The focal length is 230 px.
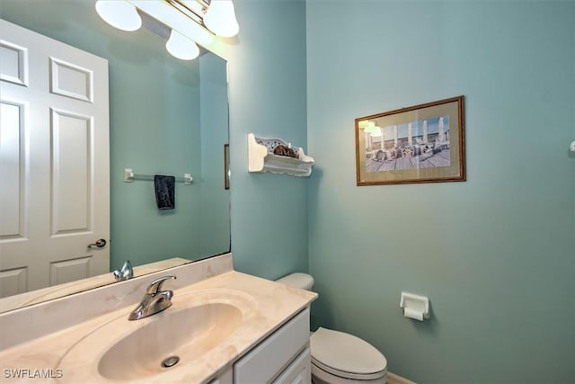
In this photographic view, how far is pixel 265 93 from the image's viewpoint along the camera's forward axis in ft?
4.86

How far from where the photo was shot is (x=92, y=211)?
2.68ft

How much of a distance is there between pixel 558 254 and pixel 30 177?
208 centimetres

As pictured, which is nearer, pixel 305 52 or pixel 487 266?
pixel 487 266

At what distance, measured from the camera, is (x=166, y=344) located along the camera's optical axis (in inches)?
31.6

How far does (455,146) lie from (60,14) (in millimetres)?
1777

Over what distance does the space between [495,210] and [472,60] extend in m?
0.80

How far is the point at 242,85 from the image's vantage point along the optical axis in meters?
1.33

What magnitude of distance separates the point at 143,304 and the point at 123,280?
13cm

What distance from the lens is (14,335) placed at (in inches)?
24.6

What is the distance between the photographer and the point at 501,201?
1180mm

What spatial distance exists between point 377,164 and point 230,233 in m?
1.02

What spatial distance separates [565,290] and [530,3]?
4.47 feet

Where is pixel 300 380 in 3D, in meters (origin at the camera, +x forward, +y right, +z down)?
(0.88, 0.05, 0.72)

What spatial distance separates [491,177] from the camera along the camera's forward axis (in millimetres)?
1201

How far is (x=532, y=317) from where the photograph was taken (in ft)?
3.73

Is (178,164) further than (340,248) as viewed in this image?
No

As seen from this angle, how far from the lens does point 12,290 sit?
0.65 metres

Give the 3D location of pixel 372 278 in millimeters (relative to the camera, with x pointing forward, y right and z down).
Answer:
(1562, 571, 580)

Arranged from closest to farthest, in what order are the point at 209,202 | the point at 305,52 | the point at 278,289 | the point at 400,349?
the point at 278,289 < the point at 209,202 < the point at 400,349 < the point at 305,52

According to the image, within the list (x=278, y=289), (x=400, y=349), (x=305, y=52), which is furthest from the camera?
(x=305, y=52)

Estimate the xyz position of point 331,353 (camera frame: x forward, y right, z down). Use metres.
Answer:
(1.25, 0.24, 0.87)

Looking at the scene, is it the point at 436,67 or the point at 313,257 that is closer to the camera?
the point at 436,67
